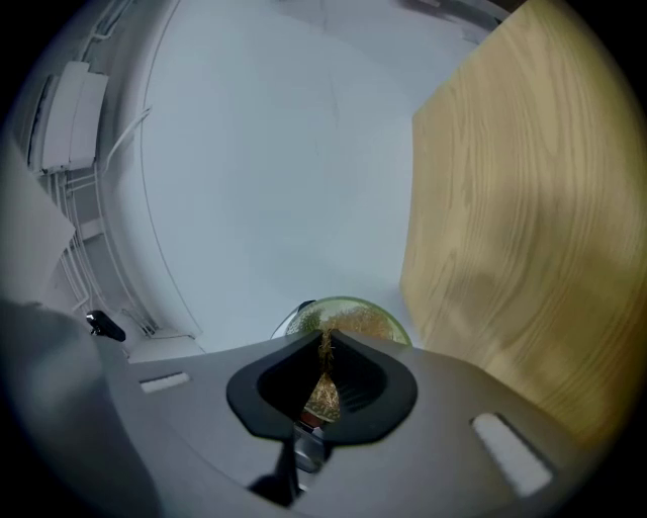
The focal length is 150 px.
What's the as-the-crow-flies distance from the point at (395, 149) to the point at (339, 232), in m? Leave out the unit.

0.332

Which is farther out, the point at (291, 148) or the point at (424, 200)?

point at (291, 148)

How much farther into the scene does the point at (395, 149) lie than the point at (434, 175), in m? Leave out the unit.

0.100

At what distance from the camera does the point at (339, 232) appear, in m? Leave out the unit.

0.527

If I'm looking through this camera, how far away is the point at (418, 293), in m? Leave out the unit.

0.412

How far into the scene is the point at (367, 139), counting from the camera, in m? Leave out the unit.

0.395

